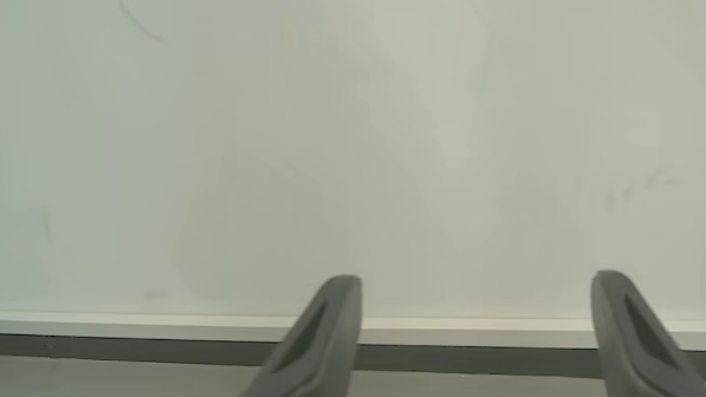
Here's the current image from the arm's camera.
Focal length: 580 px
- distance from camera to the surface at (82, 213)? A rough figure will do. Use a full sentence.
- From the lens, the surface at (82, 213) is about 23 in away.
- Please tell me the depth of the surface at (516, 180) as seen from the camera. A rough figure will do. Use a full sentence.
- By my estimate, the surface at (516, 180) is 17 in from the camera.
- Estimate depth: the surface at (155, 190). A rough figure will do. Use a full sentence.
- The surface at (155, 190) has a depth from the camera of 21 in.
